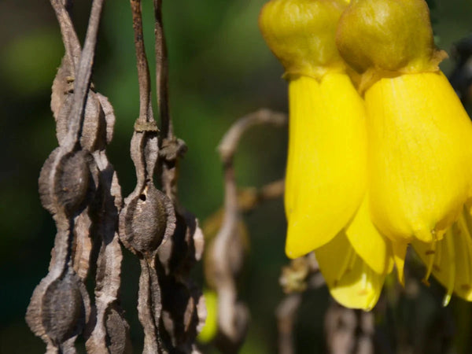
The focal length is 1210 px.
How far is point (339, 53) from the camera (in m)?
0.210
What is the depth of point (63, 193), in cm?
17.5
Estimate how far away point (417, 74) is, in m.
0.203
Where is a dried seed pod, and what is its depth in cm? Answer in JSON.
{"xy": [62, 310], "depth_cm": 17.5}
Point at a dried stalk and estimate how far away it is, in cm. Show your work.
Pixel: (231, 239)
Edges: (222, 350), (245, 116)
Size in the image = sqrt((245 - 222)^2 + (350 - 116)^2) = 235 px
True size: about 5.1 cm
Depth = focal length * true size / size in the image = 1210 * 5.1 / 235 = 26.3 cm
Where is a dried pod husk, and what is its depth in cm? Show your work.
Pixel: (148, 220)
Edges: (140, 252), (156, 189)
Size in the image = sqrt((156 - 140)^2 + (252 - 189)^2) = 65 px
True size: about 1.0 cm
Depth = focal length * true size / size in the image = 1210 * 1.0 / 65 = 18.6 cm
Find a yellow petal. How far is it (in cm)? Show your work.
Pixel: (322, 160)
Edges: (315, 248), (332, 73)
Size in the image = sqrt((332 - 315)^2 + (248 - 73)^2) = 176 px
True size: about 3.0 cm
Depth = focal length * true size / size in the image = 1210 * 3.0 / 176 = 20.6 cm
